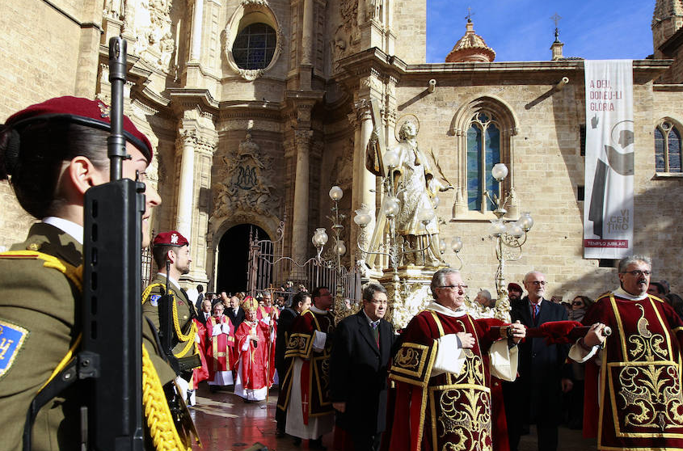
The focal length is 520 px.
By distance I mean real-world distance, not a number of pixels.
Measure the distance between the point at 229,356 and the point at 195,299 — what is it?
553 centimetres

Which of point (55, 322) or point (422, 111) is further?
point (422, 111)

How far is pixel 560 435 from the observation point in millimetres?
7781

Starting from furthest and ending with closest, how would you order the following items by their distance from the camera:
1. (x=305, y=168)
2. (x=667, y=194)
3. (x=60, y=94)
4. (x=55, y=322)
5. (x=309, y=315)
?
1. (x=305, y=168)
2. (x=667, y=194)
3. (x=60, y=94)
4. (x=309, y=315)
5. (x=55, y=322)

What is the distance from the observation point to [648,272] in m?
4.50

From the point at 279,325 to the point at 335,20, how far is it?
1730 centimetres

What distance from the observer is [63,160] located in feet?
4.71

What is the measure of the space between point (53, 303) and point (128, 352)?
0.20m

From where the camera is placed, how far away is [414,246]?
10.6 metres

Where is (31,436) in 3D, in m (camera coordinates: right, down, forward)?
(-0.66, 0.45, 1.13)

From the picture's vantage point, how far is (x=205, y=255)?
21.2 metres

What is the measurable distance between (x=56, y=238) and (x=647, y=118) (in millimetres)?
20793

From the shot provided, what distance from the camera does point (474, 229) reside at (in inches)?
708

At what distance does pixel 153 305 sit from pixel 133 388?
268 cm

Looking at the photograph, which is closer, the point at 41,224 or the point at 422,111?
the point at 41,224

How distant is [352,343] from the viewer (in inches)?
222

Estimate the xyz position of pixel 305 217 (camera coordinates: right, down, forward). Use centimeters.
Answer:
(-139, -30, 2053)

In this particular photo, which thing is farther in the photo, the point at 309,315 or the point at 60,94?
the point at 60,94

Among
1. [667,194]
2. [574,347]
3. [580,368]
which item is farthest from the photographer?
[667,194]

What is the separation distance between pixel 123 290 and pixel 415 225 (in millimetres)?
9531

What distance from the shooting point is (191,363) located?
357cm

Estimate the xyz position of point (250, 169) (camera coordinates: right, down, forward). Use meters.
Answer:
(-3.84, -2.37, 22.11)

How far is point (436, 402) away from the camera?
414cm
